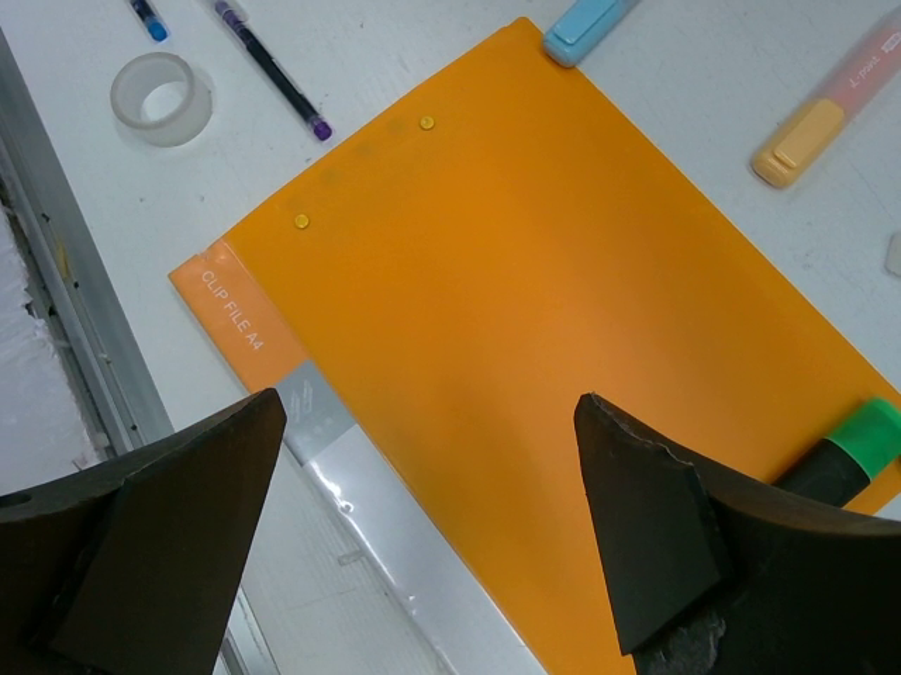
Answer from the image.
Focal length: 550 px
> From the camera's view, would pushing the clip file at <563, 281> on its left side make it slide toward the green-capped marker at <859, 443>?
yes
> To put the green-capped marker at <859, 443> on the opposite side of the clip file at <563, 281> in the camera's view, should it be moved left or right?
left
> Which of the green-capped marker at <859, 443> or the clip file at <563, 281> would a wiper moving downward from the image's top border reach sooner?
the clip file
